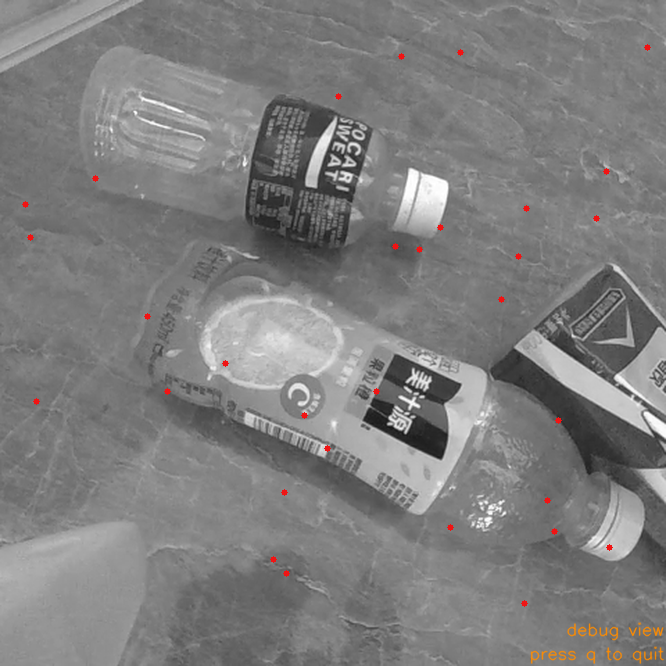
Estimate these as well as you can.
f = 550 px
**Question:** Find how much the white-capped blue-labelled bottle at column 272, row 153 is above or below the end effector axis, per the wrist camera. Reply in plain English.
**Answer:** Aligning the fingers with the white-capped blue-labelled bottle at column 272, row 153, as seen in the wrist camera, takes a vertical move of 4.1 cm up.

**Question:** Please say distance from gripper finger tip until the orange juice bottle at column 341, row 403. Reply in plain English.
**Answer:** Measured at the fingertips, my distance to the orange juice bottle at column 341, row 403 is 10.4 cm.

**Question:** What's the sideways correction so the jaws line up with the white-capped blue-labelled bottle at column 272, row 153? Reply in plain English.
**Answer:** Laterally, the white-capped blue-labelled bottle at column 272, row 153 lies away from the gripper tips by 5.9 cm left.

